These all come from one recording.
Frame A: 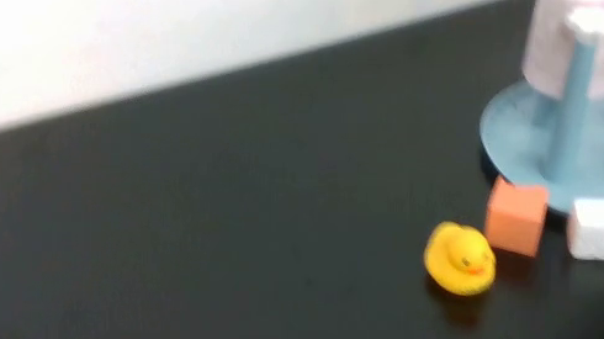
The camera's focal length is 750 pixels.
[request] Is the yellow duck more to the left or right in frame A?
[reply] Right
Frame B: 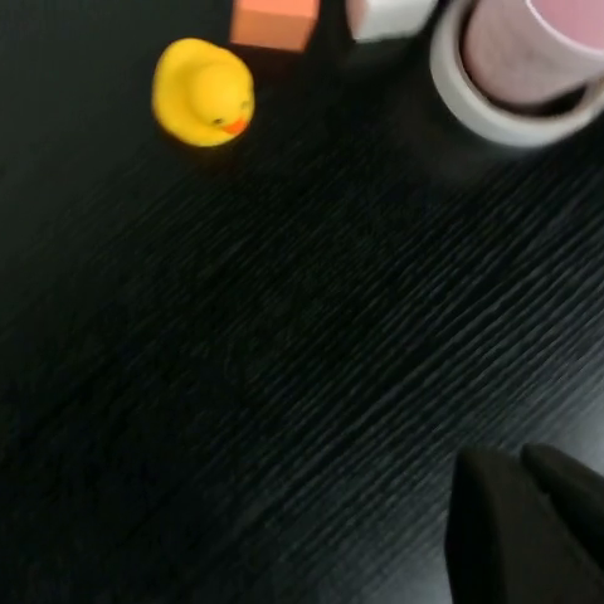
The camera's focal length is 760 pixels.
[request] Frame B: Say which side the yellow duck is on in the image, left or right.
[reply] Left
